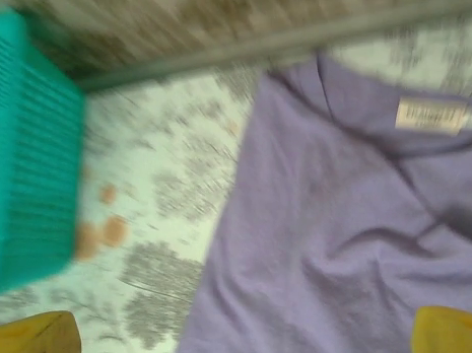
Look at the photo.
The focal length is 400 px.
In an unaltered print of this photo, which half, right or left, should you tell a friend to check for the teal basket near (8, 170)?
left
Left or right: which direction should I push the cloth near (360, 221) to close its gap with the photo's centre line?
left
